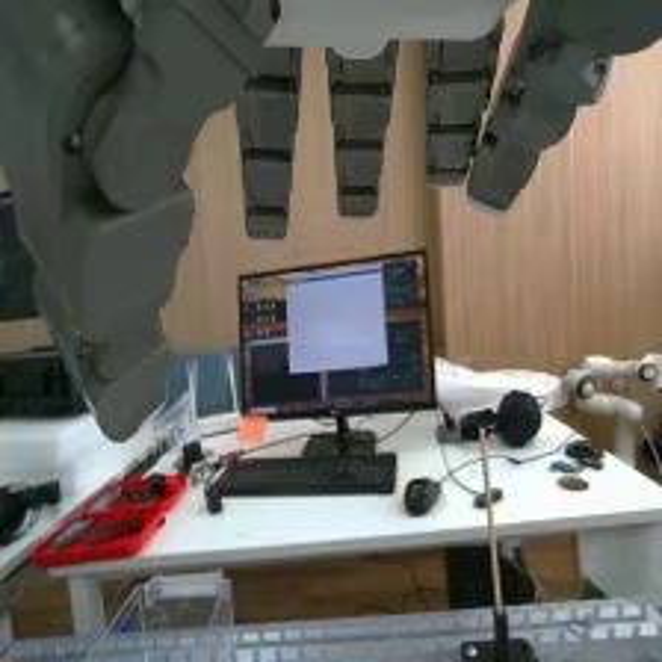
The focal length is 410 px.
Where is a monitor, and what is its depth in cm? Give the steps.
Position in the image: (347, 338)
Opposite edges: (240, 357), (428, 344)
Size in pixels = √((428 - 240)² + (357 - 344)²) = 188 px
True size ≈ 52.3 cm
Distance = focal length · true size / size in pixels = 410 · 52.3 / 188 = 114.1 cm
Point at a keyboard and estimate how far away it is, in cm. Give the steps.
Position in the image: (376, 474)
Opposite edges: (220, 481), (394, 473)
Size in pixels = √((394 - 220)² + (481 - 473)²) = 174 px
True size ≈ 41.3 cm
Distance = focal length · true size / size in pixels = 410 · 41.3 / 174 = 97.3 cm
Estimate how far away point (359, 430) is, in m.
1.201
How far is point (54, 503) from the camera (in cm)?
93.7
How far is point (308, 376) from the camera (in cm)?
111.2
